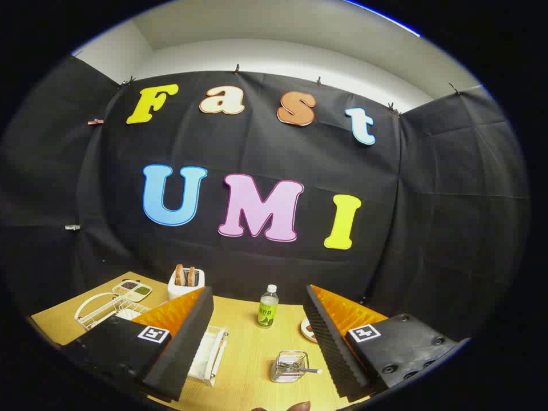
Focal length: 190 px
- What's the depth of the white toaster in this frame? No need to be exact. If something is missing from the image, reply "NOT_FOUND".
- The white toaster lies at roughly 53 cm from the camera.
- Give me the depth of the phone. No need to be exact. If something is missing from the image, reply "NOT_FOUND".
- NOT_FOUND
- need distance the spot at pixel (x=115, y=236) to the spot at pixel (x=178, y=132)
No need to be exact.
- Straight-line distance, the spot at pixel (x=115, y=236) to the spot at pixel (x=178, y=132): 70 cm.
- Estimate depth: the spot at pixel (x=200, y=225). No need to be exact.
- Seen from the camera, the spot at pixel (x=200, y=225) lies at a depth of 77 cm.
